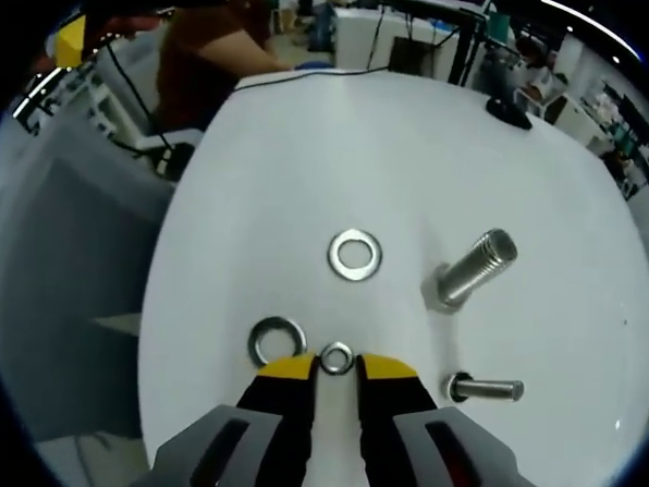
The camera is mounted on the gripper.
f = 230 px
1. Which of the large upright bolt at pixel [473, 267] and the point at [248, 306] is the camera farther from?
point at [248, 306]
2. the depth at the small washer at pixel [337, 360], in inches?
4.7
3. Report the depth value at the point at [145, 347]. In inches, please.
4.7
4. how far the small upright bolt at pixel [484, 390] from the small washer at pixel [337, 360]
In inches, please.
3.3
5. Could you estimate how far the white table at pixel [331, 151] is from the camera, in inches?
8.0
